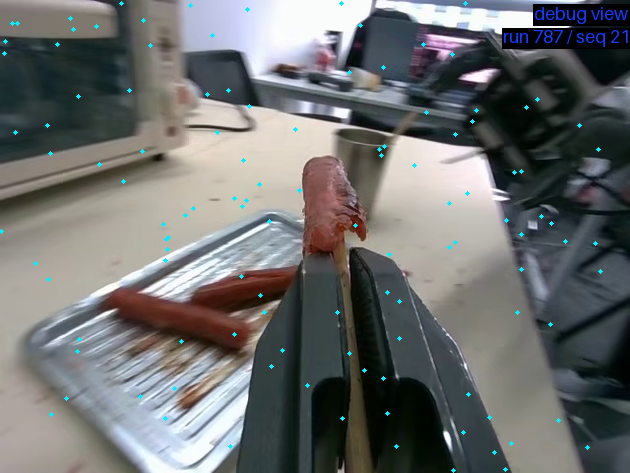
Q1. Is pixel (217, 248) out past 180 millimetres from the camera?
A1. Yes

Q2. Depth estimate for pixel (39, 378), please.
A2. Roughly 191 millimetres

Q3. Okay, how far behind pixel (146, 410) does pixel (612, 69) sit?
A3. Roughly 41 millimetres

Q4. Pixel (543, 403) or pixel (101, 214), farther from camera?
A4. Pixel (101, 214)

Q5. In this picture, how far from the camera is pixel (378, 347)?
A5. Roughly 64 millimetres

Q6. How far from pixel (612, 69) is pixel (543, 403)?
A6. Roughly 199 millimetres

